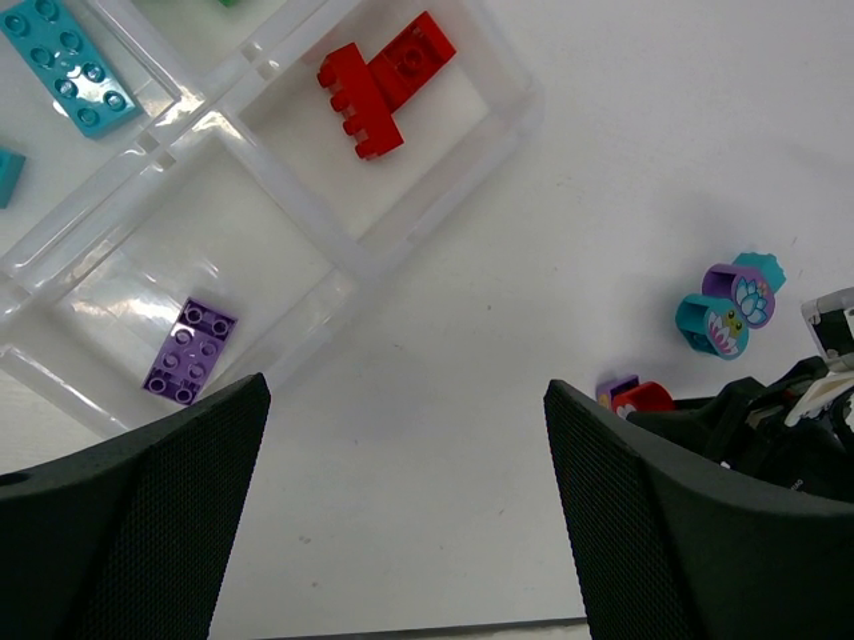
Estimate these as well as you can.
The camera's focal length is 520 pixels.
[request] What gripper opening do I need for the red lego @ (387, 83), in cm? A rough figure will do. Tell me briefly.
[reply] The red lego @ (387, 83) has a width of 3 cm.
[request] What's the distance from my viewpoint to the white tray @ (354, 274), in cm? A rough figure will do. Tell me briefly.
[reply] The distance between the lens and the white tray @ (354, 274) is 28 cm.
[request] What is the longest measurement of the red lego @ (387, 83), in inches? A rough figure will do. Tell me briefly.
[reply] End to end, the red lego @ (387, 83) spans about 2 in.
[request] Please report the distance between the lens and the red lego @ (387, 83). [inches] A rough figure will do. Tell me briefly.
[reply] In camera coordinates, the red lego @ (387, 83) has a depth of 13 in.
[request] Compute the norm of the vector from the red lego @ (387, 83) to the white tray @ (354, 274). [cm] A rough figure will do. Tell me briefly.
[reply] distance from the red lego @ (387, 83) to the white tray @ (354, 274) is roughly 13 cm
